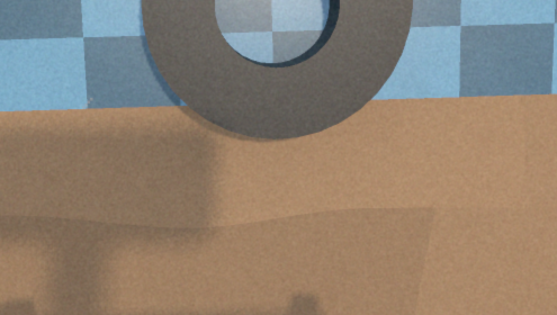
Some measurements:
Give me the depth of point <61, 143>.
Answer:
around 223 mm
Find the distance between point <526, 135> and the camera.
Answer:
around 234 mm
Between point <92, 140> and point <30, 159>, what's the distance?
Answer:
around 19 mm
